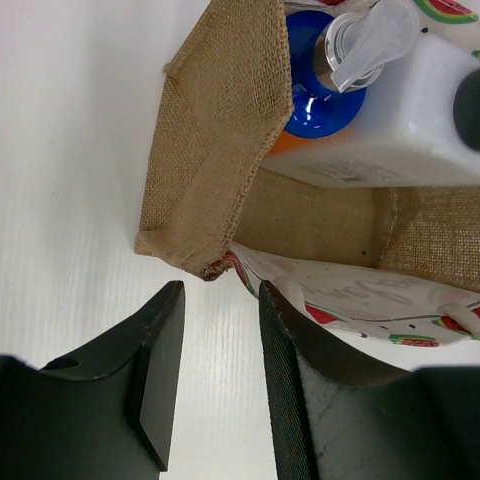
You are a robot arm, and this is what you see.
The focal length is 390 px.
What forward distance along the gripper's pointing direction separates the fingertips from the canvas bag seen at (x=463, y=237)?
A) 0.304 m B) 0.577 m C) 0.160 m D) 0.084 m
D)
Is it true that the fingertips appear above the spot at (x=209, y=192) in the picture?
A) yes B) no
B)
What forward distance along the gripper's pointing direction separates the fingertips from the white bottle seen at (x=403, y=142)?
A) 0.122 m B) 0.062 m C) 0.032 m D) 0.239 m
B)
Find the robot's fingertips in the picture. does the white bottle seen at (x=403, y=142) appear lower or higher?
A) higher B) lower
A)
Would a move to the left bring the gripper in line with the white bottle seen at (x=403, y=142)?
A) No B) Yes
A)
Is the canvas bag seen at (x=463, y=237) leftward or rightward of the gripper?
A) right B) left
A)
